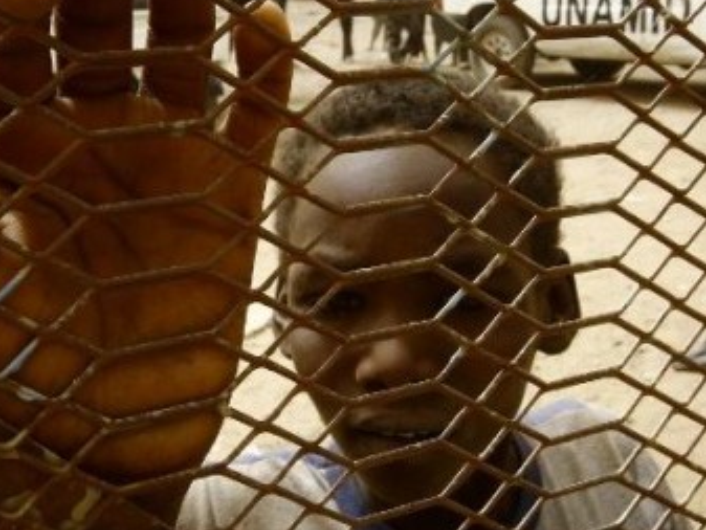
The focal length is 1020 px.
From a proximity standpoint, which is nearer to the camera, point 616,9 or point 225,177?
point 225,177

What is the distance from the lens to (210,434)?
75 centimetres

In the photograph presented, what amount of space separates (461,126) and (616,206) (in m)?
0.43

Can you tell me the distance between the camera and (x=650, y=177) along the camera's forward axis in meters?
0.79

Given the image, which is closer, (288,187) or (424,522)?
(288,187)

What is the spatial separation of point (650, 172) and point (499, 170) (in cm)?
43

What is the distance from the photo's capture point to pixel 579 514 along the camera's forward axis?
4.29 ft

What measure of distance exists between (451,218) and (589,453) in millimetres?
776

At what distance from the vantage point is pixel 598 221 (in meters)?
6.25

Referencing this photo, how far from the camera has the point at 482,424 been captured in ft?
3.98

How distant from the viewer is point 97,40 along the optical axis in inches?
27.0

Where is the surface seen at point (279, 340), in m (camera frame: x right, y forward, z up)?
(-0.05, 0.68, -0.05)

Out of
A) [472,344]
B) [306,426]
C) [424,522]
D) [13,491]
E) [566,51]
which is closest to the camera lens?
[13,491]

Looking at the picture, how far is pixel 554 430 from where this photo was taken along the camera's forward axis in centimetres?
144

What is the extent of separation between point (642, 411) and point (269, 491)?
11.0ft

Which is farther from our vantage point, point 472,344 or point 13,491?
point 472,344

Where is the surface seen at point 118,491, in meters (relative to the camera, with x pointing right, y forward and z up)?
(-0.14, 0.58, -0.13)

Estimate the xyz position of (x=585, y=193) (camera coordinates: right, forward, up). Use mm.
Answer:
(1460, 6639, 452)

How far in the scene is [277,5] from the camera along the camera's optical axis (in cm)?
70

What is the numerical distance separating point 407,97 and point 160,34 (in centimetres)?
66

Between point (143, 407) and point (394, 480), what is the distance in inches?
19.5

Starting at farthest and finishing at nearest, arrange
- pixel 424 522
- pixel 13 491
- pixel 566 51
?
pixel 566 51 → pixel 424 522 → pixel 13 491

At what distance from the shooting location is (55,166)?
0.54 metres
